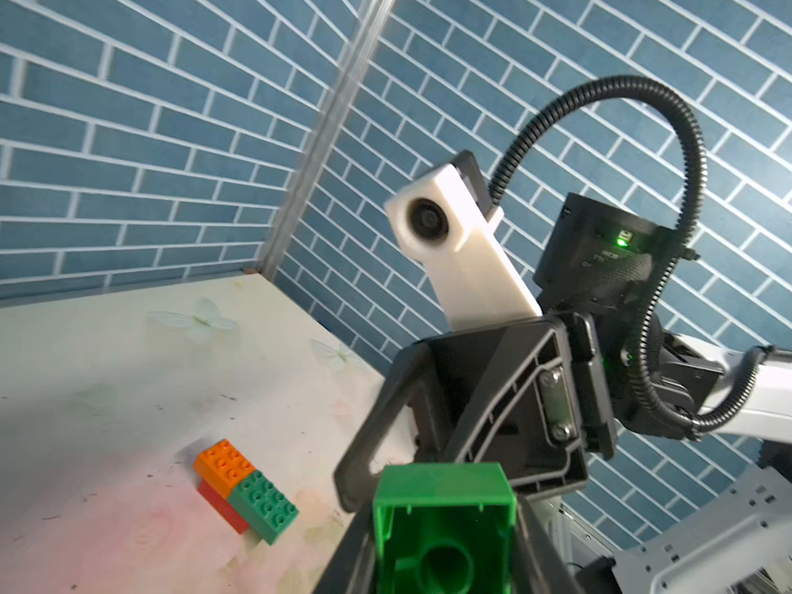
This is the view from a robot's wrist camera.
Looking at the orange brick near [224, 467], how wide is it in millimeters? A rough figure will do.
46 mm
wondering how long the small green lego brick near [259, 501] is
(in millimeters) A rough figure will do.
63 mm
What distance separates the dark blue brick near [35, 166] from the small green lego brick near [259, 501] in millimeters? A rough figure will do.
398 mm
